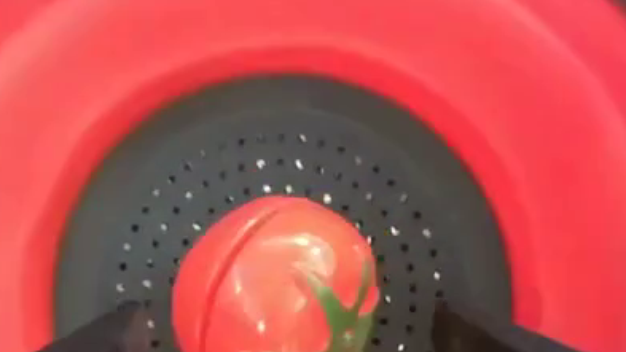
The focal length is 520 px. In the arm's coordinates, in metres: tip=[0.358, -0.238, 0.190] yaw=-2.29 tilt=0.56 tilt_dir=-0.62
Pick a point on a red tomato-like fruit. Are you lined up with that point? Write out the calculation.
Red tomato-like fruit: at (300, 257)
Spot straight below the gripper: (299, 331)
Gap right in the picture ~ 0.001 m
Gap up in the picture ~ 0.021 m
Picture right, in the arm's axes = (cos(yaw), sin(yaw)) = (cos(-2.29), sin(-2.29)) = (-0.659, -0.752)
Picture up, in the arm's axes = (-sin(yaw), cos(yaw)) = (0.752, -0.659)
Move = gap right * picture right + gap up * picture up = 0.001 * (-0.659, -0.752) + 0.021 * (0.752, -0.659) = (0.015, -0.015) m
New position = tip + move = (0.358, -0.238) + (0.015, -0.015) = (0.373, -0.253) m
Distance to move = sqrt(0.015**2 + (-0.015)**2) = 0.021 m
Lined up (within 0.02 m)? 0.021 >= 0.02, so no
